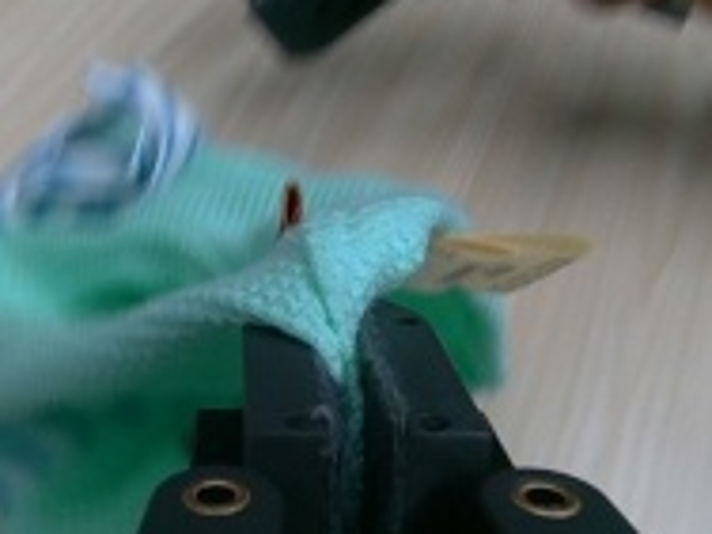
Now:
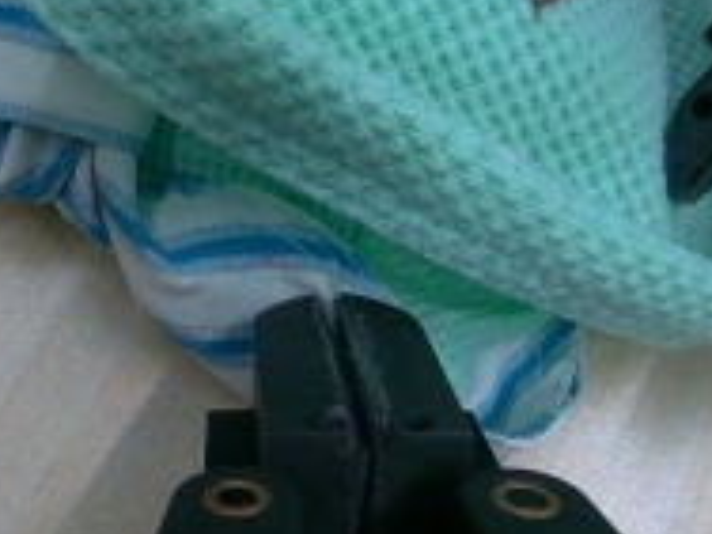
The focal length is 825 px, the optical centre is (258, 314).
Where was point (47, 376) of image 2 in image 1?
out of view
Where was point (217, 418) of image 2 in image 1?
on the gripper
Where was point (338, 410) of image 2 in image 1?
on the gripper
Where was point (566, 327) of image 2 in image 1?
out of view
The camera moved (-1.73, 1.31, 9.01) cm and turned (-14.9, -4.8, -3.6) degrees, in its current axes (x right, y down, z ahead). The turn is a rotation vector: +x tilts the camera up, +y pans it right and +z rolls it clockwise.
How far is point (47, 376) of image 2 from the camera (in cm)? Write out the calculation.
Same point in image 1: out of view, so can't triangulate
Depth by eye ≈ 11.5 cm
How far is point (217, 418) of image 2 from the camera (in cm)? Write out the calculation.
Same point in image 1: it moves with the camera, so can't triangulate
Depth by eye ≈ 8.8 cm
